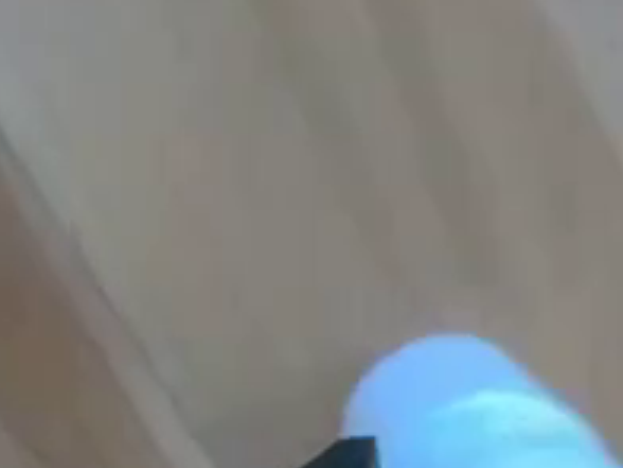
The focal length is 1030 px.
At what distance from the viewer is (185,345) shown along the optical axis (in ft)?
0.535

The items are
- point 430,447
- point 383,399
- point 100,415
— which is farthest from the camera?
point 100,415

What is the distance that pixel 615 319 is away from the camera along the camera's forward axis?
166 millimetres

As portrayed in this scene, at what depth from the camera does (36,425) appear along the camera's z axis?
313 mm

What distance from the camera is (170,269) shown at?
16.2 cm

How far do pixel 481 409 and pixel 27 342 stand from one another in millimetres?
208

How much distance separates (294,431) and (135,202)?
0.043 meters

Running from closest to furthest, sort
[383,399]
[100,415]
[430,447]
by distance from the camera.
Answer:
1. [430,447]
2. [383,399]
3. [100,415]

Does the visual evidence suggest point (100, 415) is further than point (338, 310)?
Yes

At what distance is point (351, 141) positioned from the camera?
162 mm

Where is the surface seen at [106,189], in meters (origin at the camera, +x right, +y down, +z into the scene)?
(-0.029, -0.006, 0.161)

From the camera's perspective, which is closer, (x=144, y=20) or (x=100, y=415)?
(x=144, y=20)

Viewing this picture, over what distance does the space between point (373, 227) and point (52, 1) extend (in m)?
0.056

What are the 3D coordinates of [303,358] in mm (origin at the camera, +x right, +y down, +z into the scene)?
(-1, 20, 164)

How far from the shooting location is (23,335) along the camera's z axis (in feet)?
1.021

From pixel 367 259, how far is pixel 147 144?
0.121 feet

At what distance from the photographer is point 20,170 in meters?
0.161

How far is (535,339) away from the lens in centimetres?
16.6

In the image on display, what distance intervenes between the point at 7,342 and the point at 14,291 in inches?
0.58

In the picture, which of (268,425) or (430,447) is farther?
(268,425)

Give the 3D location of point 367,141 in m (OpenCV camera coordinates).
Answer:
(0.009, -0.014, 0.162)

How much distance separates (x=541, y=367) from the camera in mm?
166
